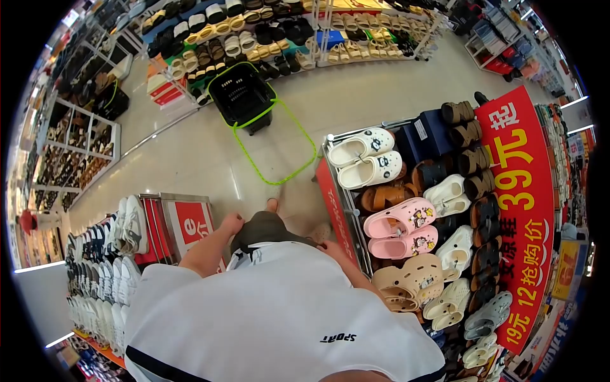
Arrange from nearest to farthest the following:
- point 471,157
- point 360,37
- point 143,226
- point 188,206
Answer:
point 471,157 → point 143,226 → point 188,206 → point 360,37

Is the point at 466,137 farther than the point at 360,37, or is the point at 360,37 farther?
the point at 360,37

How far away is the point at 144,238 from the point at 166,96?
1.31 m

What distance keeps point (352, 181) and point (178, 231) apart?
91.2 cm

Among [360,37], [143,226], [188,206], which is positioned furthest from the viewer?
[360,37]

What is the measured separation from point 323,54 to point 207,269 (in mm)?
1861

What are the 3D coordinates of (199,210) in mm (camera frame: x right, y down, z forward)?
(-717, 103, 1221)

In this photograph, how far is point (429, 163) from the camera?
688mm

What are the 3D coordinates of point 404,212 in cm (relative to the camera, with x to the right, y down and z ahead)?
(33.7, 5.4, 58.0)

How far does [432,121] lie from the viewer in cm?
59.0

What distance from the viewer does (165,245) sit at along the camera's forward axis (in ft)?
2.54

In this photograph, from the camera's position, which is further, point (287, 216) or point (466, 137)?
point (287, 216)

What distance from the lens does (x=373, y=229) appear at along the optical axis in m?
0.64

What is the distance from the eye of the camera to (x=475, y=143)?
0.58 m

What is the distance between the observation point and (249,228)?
700 millimetres

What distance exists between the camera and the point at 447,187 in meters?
0.58

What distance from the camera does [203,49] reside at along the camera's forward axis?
3.317ft

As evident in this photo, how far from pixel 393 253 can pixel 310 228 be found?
2.980 ft

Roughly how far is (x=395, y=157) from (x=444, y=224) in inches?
14.81

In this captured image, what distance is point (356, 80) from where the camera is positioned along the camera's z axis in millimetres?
1662

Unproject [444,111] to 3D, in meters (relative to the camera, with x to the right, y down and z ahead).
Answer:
(0.572, -0.337, 0.573)

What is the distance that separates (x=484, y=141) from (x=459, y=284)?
67.3 centimetres

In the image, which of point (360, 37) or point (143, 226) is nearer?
point (143, 226)
